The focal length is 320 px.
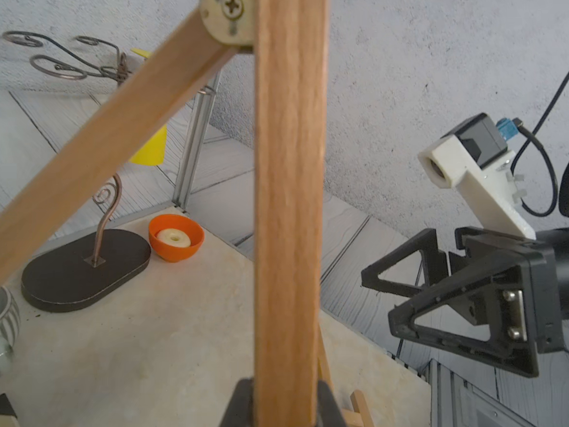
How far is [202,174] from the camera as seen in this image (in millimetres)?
806

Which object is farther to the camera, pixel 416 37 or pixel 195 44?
pixel 416 37

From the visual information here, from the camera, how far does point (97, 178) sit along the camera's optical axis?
0.094m

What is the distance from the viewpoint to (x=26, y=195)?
94 millimetres

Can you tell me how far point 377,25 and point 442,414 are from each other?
69.1 centimetres

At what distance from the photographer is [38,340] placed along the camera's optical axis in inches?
16.41

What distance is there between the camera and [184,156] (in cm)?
79.5

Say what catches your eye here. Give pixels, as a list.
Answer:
- brass hinge [229,7]

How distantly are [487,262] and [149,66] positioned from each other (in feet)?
0.659

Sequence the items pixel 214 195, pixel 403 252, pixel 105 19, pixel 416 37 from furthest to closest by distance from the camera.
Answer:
pixel 214 195 > pixel 416 37 > pixel 105 19 > pixel 403 252

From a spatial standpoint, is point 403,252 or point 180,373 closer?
point 403,252

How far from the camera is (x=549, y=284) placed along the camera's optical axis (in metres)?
0.188

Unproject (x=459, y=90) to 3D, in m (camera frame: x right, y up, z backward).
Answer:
(0.322, 0.213, -0.601)

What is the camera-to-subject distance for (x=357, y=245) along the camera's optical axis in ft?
2.456

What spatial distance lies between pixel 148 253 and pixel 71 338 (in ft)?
0.652

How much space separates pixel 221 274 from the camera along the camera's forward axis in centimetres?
67.5

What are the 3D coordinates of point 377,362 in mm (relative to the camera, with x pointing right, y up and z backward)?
(184, -278, -657)

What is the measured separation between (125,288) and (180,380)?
18.2 centimetres
